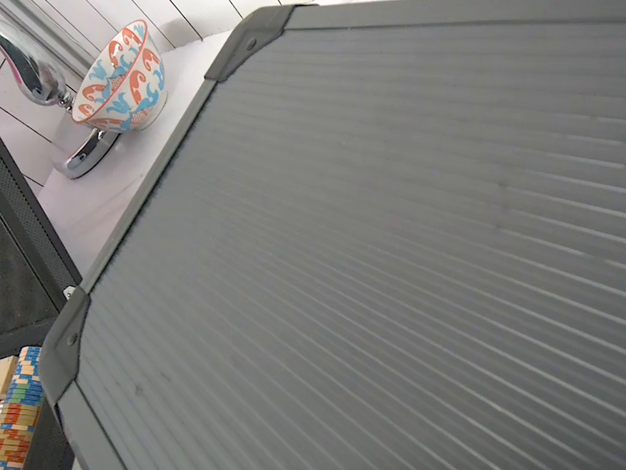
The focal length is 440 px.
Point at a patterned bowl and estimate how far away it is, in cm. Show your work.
Pixel: (122, 94)
Opposite edges: (100, 128), (154, 44)
Size in pixels = √((154 − 100)² + (128 − 44)²) = 100 px
Real size ≈ 10.2 cm
Distance from the camera = focal length × real size / size in pixels = 440 × 10.2 / 100 = 44.9 cm
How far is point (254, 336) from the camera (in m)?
0.140
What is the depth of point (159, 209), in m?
0.200
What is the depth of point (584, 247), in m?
0.097
